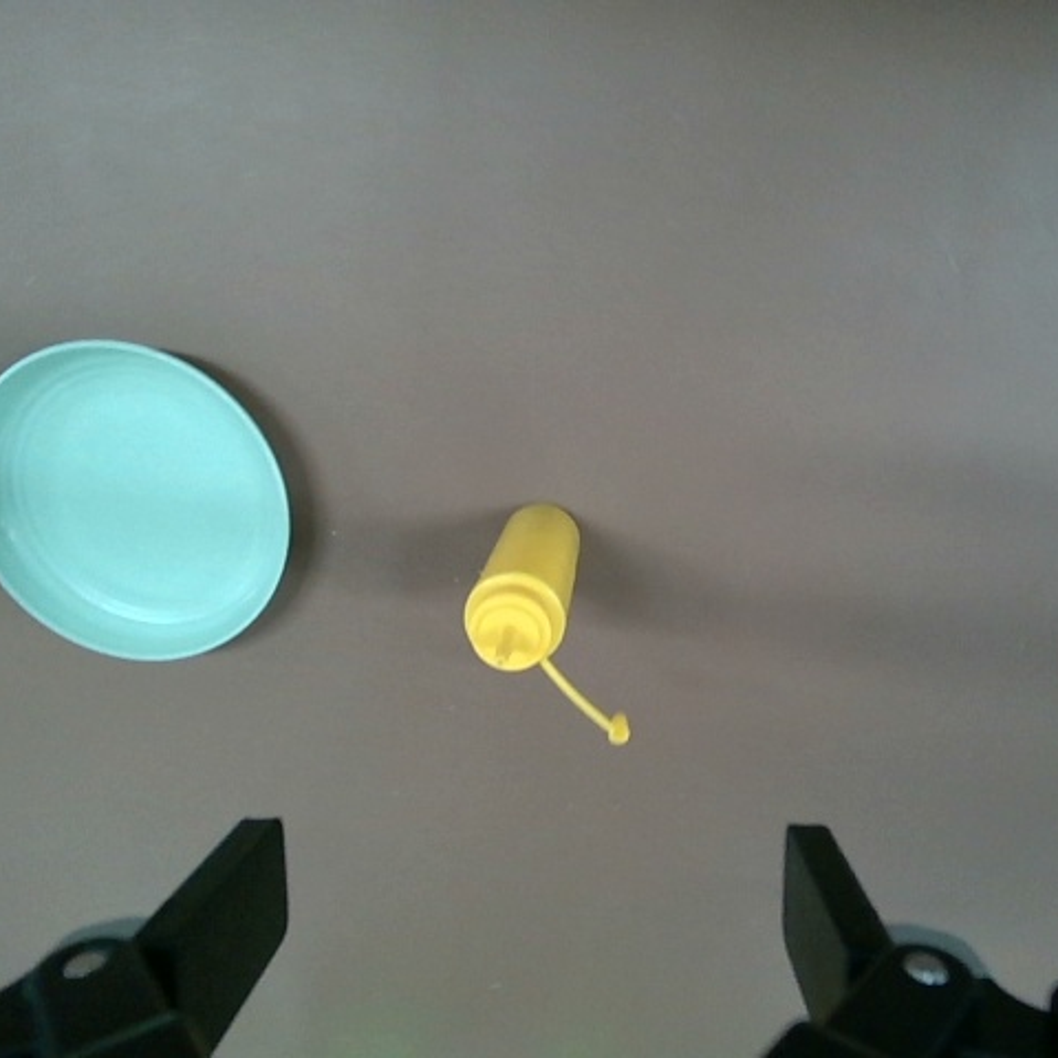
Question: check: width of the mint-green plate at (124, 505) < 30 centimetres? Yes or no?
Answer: Yes.

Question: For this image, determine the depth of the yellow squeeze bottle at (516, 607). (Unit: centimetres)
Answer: Estimated at 38.8 centimetres.

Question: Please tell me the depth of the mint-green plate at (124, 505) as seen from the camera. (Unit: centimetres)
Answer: Maybe 52.4 centimetres.

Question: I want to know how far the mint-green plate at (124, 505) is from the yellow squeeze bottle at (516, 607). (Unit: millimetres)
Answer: I get 295 millimetres.

